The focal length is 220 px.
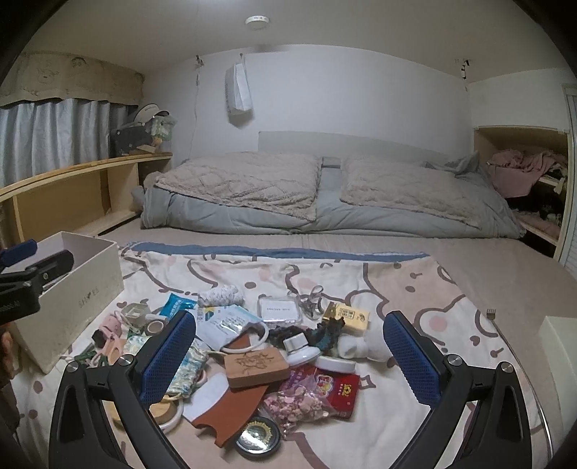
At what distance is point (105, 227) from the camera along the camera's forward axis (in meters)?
0.685

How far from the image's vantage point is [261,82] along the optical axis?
0.965 meters

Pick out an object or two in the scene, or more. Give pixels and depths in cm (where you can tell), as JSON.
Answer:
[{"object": "box", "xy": [79, 299]}, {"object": "carved wooden block", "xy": [257, 365], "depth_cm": 23.6}, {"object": "red packet", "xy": [335, 391], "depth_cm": 20.7}, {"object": "white jar", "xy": [298, 348], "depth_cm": 25.6}]

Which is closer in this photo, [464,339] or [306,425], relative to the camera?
[306,425]

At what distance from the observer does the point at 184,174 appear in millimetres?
818

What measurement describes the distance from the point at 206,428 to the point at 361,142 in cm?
127.2

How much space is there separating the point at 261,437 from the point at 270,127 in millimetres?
1240

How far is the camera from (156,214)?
763mm

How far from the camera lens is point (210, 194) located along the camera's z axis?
80.8 cm

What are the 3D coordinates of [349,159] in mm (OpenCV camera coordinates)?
(284, -427, 984)

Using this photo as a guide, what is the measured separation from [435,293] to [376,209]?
46.9cm

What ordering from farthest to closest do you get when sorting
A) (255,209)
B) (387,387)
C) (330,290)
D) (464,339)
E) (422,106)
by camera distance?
1. (422,106)
2. (255,209)
3. (330,290)
4. (464,339)
5. (387,387)

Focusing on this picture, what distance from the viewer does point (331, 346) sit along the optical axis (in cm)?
27.5

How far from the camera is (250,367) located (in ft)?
0.758

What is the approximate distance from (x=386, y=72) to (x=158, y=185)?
1.328 metres

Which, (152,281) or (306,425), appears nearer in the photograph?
(306,425)

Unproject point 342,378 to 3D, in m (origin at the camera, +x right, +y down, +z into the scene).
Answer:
(0.062, 0.153, 0.226)

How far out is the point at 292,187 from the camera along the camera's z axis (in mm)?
835
